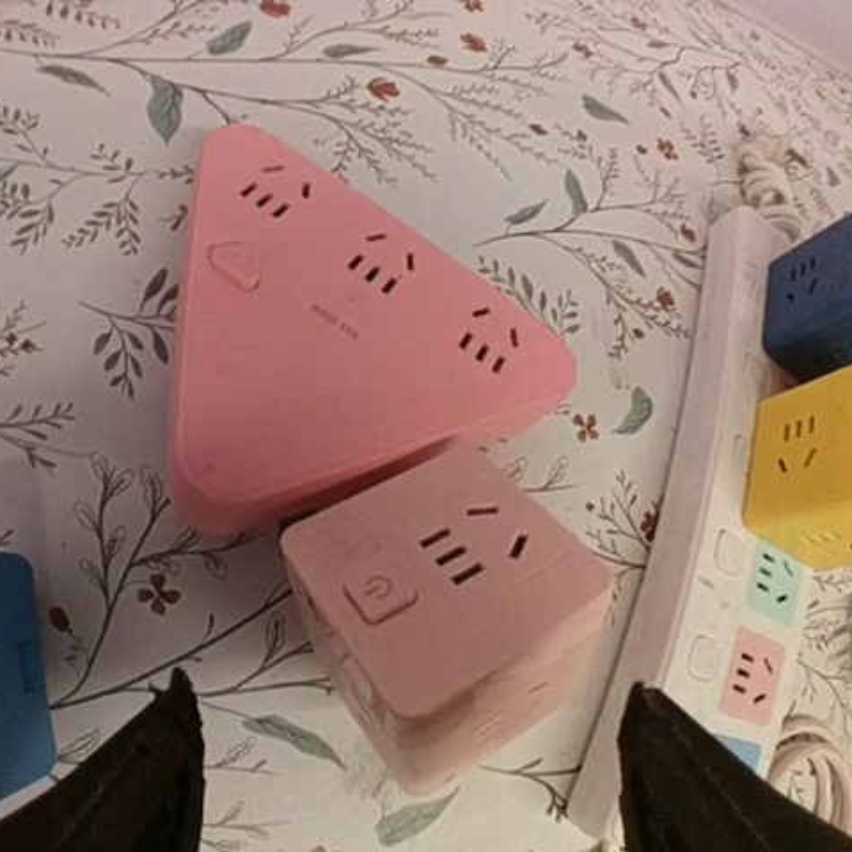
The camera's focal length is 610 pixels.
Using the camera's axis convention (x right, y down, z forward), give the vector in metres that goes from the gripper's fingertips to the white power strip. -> (0.109, 0.028, 0.097)
